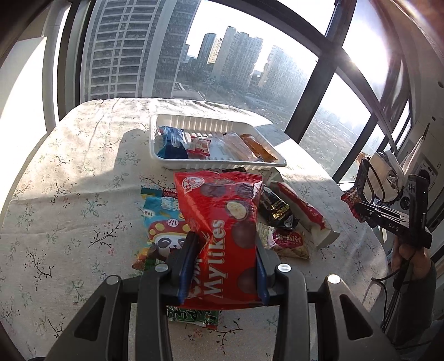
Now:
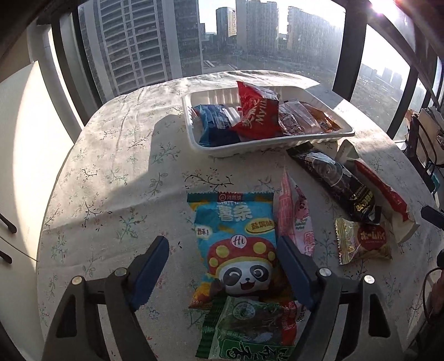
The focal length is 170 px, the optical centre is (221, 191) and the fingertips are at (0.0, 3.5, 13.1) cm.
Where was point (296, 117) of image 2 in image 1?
[237, 148]
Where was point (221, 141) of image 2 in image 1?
[173, 156]
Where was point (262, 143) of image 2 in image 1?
[204, 162]
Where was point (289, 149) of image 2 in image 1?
[225, 170]
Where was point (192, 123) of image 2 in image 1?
[154, 139]
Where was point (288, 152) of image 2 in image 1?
[224, 171]
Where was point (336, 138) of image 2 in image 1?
[269, 166]
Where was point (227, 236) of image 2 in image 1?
[164, 218]
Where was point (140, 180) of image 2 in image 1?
[106, 175]
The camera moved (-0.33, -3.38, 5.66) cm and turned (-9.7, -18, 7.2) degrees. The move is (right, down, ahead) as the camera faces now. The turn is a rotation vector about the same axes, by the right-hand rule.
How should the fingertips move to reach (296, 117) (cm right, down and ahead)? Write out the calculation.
In image 1: (237, 148)
Lens distortion: too large to triangulate
Depth by eye: about 25.4 cm
Right of the camera: about 12.9 cm
Down from the camera: about -12.8 cm
From the fingertips = (right, down, depth) - fingertips = (12.9, -12.8, 25.4) - (0.0, 3.5, 13.1) = (12.9, -16.3, 12.3) cm
Would the fingertips close on that exact spot? no
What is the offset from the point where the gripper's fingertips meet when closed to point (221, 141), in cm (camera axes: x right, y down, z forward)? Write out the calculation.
In image 1: (173, 156)
Lens distortion: small
Corrected for the turn = (173, 156) rotated by (9.7, 18, -7.2) degrees = (221, 130)
Disparity in y = 130 - 141 = -11 px
Pixels from centre = 130 - 191 = -61 px
Depth = (focal length * move down - pixels from centre * move ahead) / disparity = (170 * (-3.38) - (-61) * 5.66) / (-11) = (-574.6 - (-345.26)) / (-11) = -229.34 / (-11) = 20.8 cm
Right of the camera: about 0.0 cm
Down from the camera: about -6.3 cm
From the fingertips = (right, down, depth) - fingertips = (0.0, -6.3, 20.8) - (0.0, 3.5, 13.1) = (0.0, -9.8, 7.7) cm
Would the fingertips close on that exact spot? no
